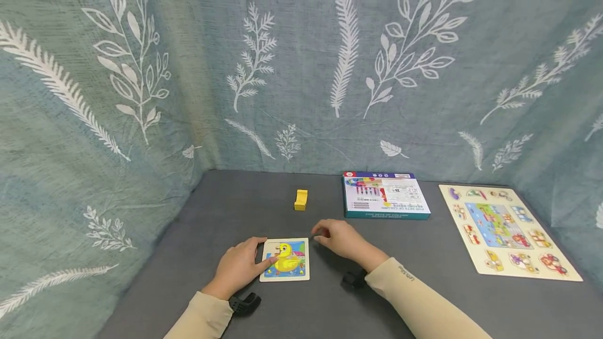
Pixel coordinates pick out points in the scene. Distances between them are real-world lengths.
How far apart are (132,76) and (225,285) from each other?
0.447 meters

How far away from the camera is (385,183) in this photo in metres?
0.692

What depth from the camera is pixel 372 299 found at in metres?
0.465

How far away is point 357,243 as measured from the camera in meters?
0.460

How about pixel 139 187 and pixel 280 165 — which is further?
pixel 280 165

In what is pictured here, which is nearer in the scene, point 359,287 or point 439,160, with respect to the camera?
point 359,287

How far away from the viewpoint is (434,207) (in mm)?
660

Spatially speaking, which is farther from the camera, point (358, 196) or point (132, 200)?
point (358, 196)

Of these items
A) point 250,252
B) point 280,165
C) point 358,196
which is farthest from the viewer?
point 280,165

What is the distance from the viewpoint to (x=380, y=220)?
0.623 meters

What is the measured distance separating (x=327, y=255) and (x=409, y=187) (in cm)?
32.8

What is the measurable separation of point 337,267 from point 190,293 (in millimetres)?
309

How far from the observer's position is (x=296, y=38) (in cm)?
47.2

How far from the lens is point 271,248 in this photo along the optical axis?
0.560m

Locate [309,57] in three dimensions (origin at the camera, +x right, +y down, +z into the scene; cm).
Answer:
(-0.5, -26.5, 49.8)

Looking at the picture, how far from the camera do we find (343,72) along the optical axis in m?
0.513

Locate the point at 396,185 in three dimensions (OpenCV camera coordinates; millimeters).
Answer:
(250, 54, 685)

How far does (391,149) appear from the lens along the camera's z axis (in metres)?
0.670

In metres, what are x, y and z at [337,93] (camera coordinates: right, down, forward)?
(0.061, -0.198, 0.551)

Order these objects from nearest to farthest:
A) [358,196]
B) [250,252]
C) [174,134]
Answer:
[250,252]
[174,134]
[358,196]

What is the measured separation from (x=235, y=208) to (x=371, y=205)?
0.376 meters

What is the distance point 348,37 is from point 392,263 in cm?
48.5

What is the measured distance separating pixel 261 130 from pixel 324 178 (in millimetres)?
255
